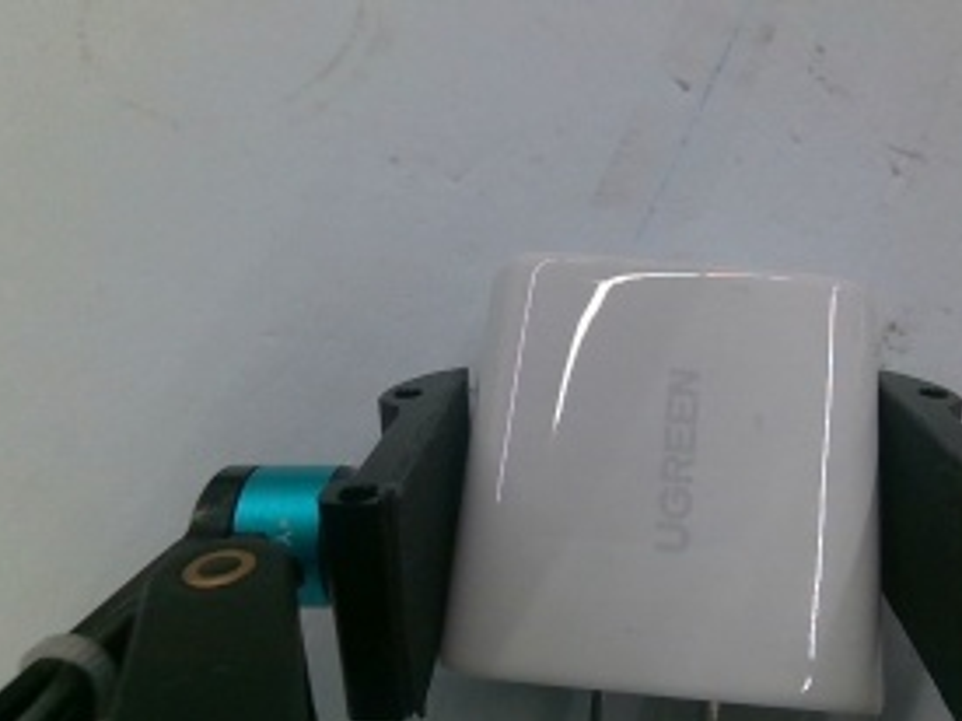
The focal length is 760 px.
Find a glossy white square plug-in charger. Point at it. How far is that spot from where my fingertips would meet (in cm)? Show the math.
Where the fingertips would meet: pixel (663, 432), depth ≈ 11.2 cm
Glossy white square plug-in charger: pixel (669, 547), depth ≈ 7.2 cm
Ahead = object depth - fingertip depth = 7.2 - 11.2 = -4.0 cm
Right of the fingertips ≈ -0.3 cm
Down from the fingertips ≈ 1.0 cm
Total distance = √(ahead² + right² + down²) = √((-4.0)² + (-0.3)² + 1.0²) = 4.1 cm
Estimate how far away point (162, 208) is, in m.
0.124
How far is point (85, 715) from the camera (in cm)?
6.2
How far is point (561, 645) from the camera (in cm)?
7.1
